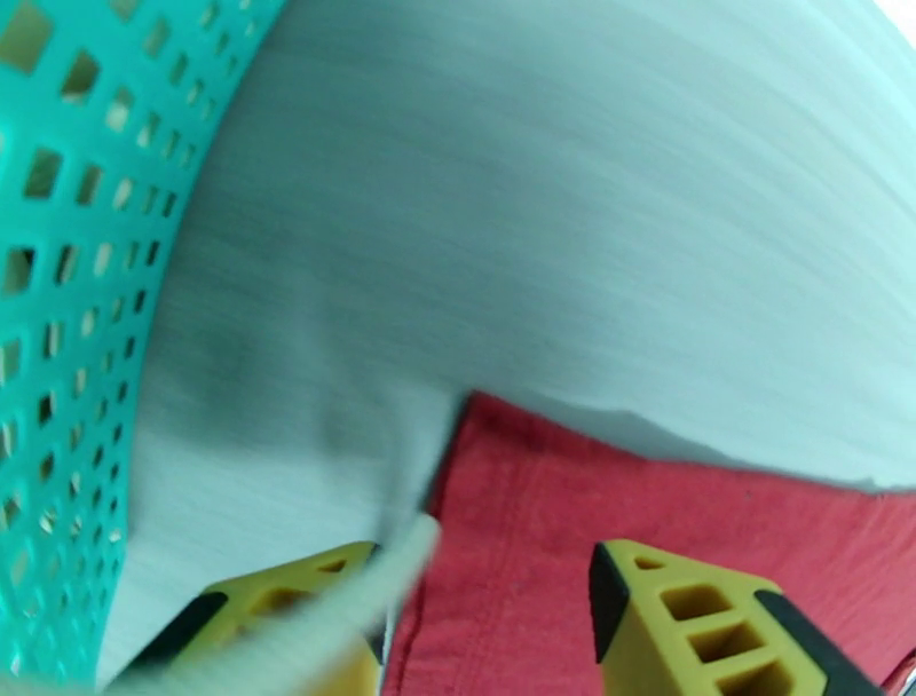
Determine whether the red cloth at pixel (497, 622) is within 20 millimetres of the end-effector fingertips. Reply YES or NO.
NO
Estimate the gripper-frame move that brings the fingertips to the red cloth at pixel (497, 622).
right: 6 millimetres / down: 46 millimetres / forward: 14 millimetres
